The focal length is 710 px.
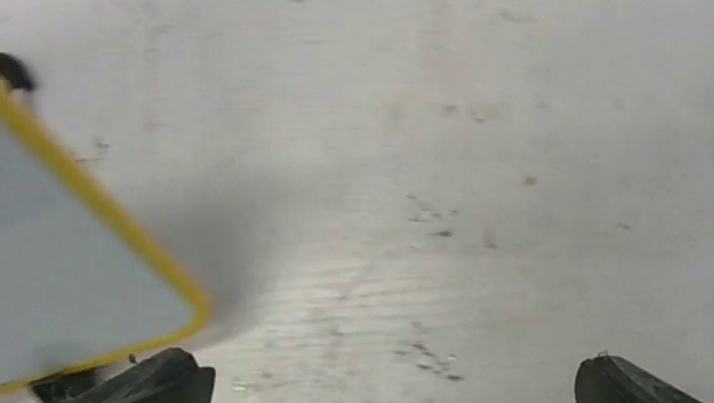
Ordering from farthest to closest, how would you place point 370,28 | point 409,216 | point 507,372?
1. point 370,28
2. point 409,216
3. point 507,372

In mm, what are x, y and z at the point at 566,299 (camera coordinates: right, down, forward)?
(85, 40, 280)

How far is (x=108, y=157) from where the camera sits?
0.328m

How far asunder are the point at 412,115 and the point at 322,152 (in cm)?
4.2

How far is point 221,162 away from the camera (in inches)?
12.53

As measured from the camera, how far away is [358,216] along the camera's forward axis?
303mm

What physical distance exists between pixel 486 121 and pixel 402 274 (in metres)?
0.074

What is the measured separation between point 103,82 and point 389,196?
5.60 inches

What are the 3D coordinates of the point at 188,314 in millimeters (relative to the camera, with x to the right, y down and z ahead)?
(-64, 43, 272)

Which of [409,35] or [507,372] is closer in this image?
[507,372]

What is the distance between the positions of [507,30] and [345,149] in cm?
8.6

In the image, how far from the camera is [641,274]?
10.92 inches

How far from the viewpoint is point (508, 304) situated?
284 mm

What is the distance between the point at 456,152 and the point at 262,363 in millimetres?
121

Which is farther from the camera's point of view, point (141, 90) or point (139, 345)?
point (141, 90)

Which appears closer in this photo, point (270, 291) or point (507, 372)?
point (507, 372)

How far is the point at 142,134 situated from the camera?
32.7 centimetres

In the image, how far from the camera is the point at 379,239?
0.299 m

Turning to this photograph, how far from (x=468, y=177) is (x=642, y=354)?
0.101 meters

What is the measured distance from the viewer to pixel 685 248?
0.277m

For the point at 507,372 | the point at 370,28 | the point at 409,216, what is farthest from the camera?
the point at 370,28

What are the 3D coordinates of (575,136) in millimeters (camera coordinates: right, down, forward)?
(91, -27, 294)

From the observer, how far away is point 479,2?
0.313 m
